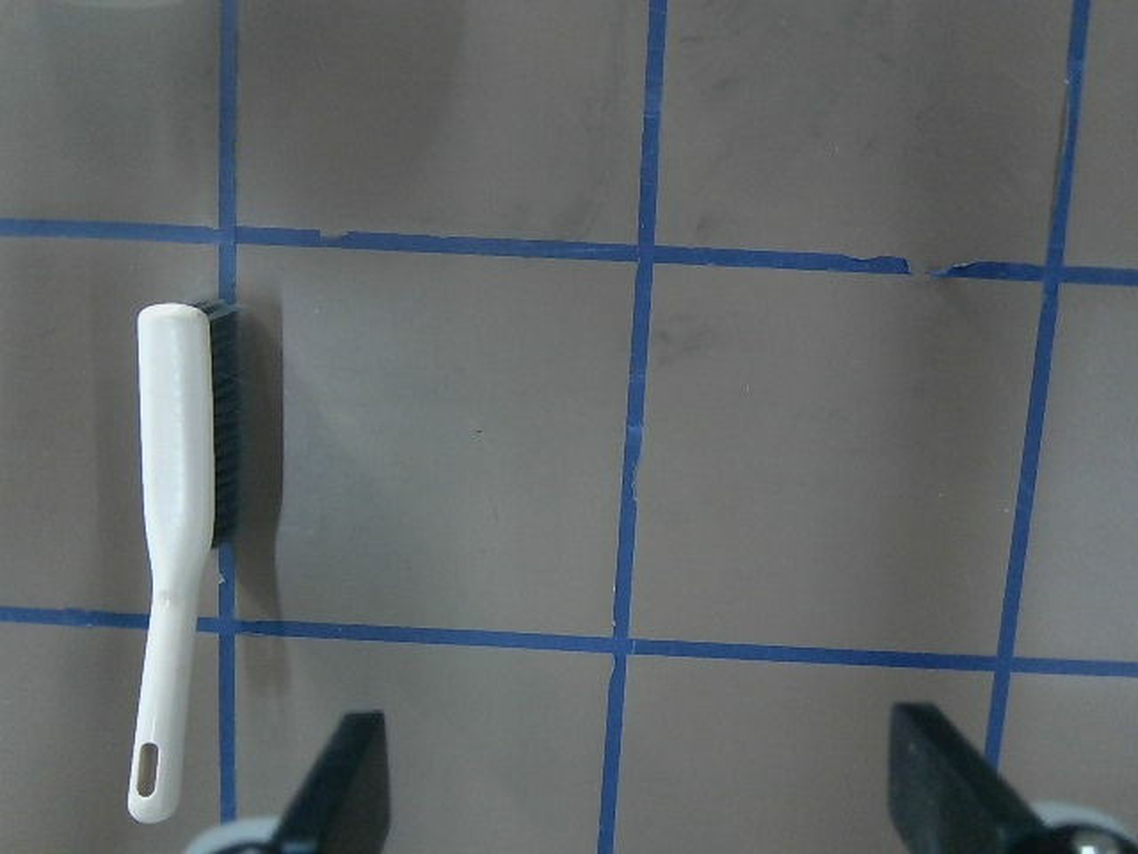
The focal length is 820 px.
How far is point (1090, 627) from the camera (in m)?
0.51
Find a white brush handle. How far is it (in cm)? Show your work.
Position in the image: (175, 390)
Edge pixels: (167, 816), (178, 305)
Apparent size = √((178 - 167)² + (816 - 305)²) = 511 px
Actual size ≈ 27.3 cm
Depth = focal length × actual size / apparent size = 820 × 27.3 / 511 = 43.8 cm
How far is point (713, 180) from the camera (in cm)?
47.2
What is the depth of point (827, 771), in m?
0.52
